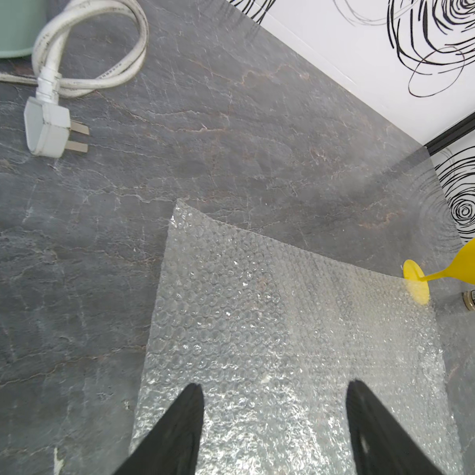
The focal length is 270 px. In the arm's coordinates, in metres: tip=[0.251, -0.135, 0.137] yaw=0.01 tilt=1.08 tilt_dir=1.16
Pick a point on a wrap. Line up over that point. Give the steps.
Wrap: at (265, 329)
Going straight down, the gripper lands at: (163, 386)
Error right in the picture ≈ 0.087 m
Error up in the picture ≈ 0.043 m
Picture right, in the arm's axes = (cos(yaw), sin(yaw)) = (cos(0.01), sin(0.01)) = (1.000, 0.010)
Picture up, in the arm's axes = (-sin(yaw), cos(yaw)) = (-0.010, 1.000)
Move = error right × picture right + error up × picture up = 0.087 × (1.000, 0.010) + 0.043 × (-0.010, 1.000) = (0.087, 0.044) m
New position = tip + move = (0.251, -0.135) + (0.087, 0.044) = (0.338, -0.091) m
Distance to move = √(0.087² + 0.044²) = 0.097 m
Already lined up (within 0.02 m)? 0.097 ≥ 0.02, so no
